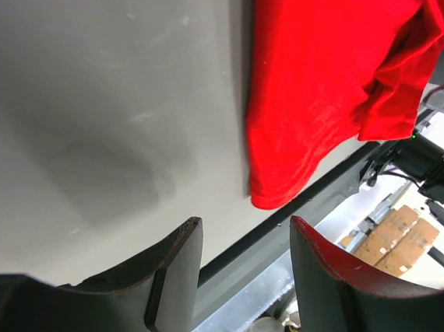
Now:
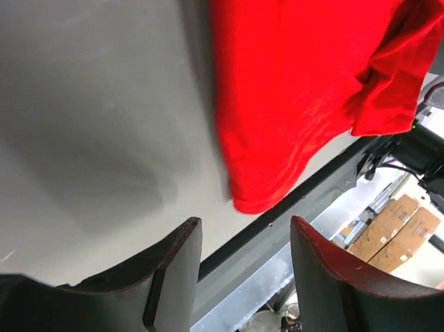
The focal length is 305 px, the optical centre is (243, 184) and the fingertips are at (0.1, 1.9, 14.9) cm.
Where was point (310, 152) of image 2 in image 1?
[320, 155]
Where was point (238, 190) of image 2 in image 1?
[258, 186]
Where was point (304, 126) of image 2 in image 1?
[317, 130]
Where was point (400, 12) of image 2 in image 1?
[402, 33]
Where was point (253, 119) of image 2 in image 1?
[276, 121]
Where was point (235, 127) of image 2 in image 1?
[261, 126]
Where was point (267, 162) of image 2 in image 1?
[284, 161]
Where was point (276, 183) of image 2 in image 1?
[291, 181]
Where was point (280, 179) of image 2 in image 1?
[294, 178]
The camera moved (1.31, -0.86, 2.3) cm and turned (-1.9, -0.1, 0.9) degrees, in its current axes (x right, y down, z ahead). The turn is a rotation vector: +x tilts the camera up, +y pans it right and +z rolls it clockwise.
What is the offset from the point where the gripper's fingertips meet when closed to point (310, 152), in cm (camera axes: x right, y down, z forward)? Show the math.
Match in image 1: (320, 155)
Lens distortion: small
Without the rotation = (320, 155) rotated by (1.9, 0.1, -0.9) degrees = (320, 144)
Shift in x = 320 − 310 = 10 px
Pixels from centre = 320 − 243 = 77 px
Depth = (focal length × move right − pixels from centre × move ahead) ÷ shift = (305 × 1.31 − 77 × 2.3) ÷ 10 = (399.55 − 177.1) ÷ 10 = 222.45 ÷ 10 = 22.2 cm
Right of the camera = (x − centre x) × depth ÷ focal length = (310 − 243) × 22.2 ÷ 305 = 4.9 cm
Down from the camera = (y − centre y) × depth ÷ focal length = (152 − 184) × 22.2 ÷ 305 = -2.3 cm
From the fingertips = (right, down, depth) − fingertips = (4.9, -2.3, 22.2) − (0.1, 1.9, 14.9) = (4.8, -4.2, 7.3) cm
If I closed now, would that point be between the fingertips? no
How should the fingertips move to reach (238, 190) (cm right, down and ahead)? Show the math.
Match in image 1: (258, 186)
Lens distortion: small
Without the rotation = (258, 186) rotated by (1.9, 0.1, -0.9) degrees = (258, 176)
Shift in x = 258 − 238 = 20 px
Pixels from centre = 258 − 243 = 15 px
Depth = (focal length × move right − pixels from centre × move ahead) ÷ shift = (305 × 1.31 − 15 × 2.3) ÷ 20 = (399.55 − 34.5) ÷ 20 = 365.05 ÷ 20 = 18.3 cm
Right of the camera = (x − centre x) × depth ÷ focal length = (238 − 243) × 18.3 ÷ 305 = -0.3 cm
Down from the camera = (y − centre y) × depth ÷ focal length = (190 − 184) × 18.3 ÷ 305 = 0.4 cm
From the fingertips = (right, down, depth) − fingertips = (-0.3, 0.4, 18.3) − (0.1, 1.9, 14.9) = (-0.4, -1.5, 3.4) cm
If I closed now, would that point be between the fingertips? no
